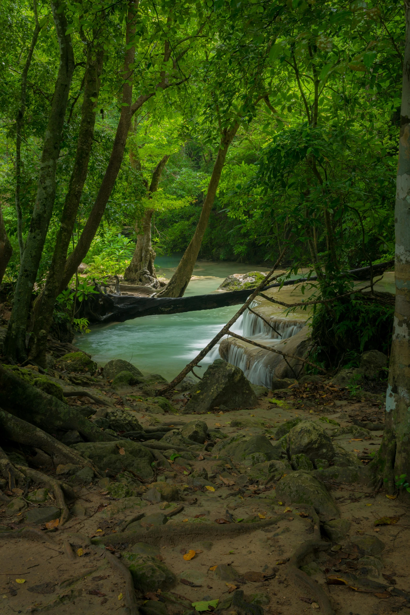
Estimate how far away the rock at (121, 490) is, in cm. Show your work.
Opposite edges: (106, 489), (132, 491)
Physical size ~ 20.9 cm
Apparent size = sqrt((132 - 106)**2 + (491 - 489)**2) = 26 px
Focal length ~ 460 px
Distance from the camera = focal length * physical size / apparent size = 460 * 20.9 / 26 = 369.8 cm
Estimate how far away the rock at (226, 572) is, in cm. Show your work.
Opposite edges: (216, 567), (238, 579)
Physical size ~ 14.9 cm
Apparent size = sqrt((238 - 216)**2 + (579 - 567)**2) = 25 px
Distance from the camera = focal length * physical size / apparent size = 460 * 14.9 / 25 = 274.2 cm
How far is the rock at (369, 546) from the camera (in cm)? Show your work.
Opposite edges: (353, 543), (384, 543)
Physical size ~ 20.8 cm
Apparent size = 384 - 353 = 31 px
Distance from the camera = focal length * physical size / apparent size = 460 * 20.8 / 31 = 308.6 cm
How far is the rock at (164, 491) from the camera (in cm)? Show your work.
Opposite edges: (150, 486), (178, 491)
Physical size ~ 23.2 cm
Apparent size = sqrt((178 - 150)**2 + (491 - 486)**2) = 28 px
Distance from the camera = focal length * physical size / apparent size = 460 * 23.2 / 28 = 381.1 cm
